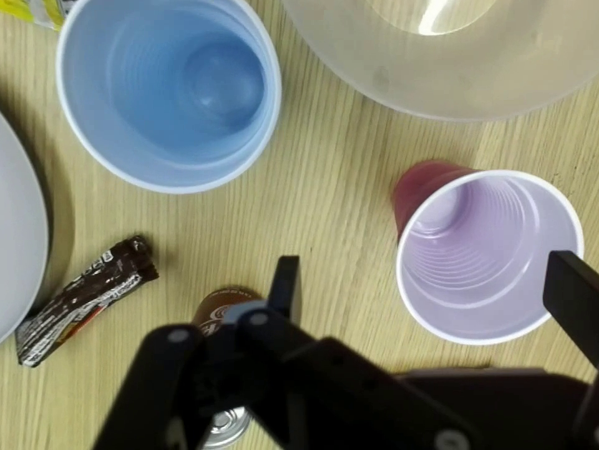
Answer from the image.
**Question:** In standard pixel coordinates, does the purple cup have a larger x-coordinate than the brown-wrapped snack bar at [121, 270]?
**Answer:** yes

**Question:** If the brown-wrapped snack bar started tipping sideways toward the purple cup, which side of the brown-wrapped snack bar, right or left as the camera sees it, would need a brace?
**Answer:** right

